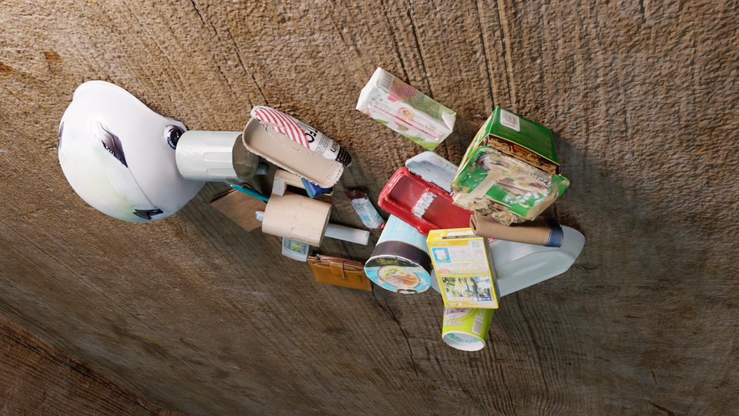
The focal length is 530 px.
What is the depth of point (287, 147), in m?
0.753
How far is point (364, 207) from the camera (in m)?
0.901
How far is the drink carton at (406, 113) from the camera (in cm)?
69.0
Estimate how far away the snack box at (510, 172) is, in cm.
67.2
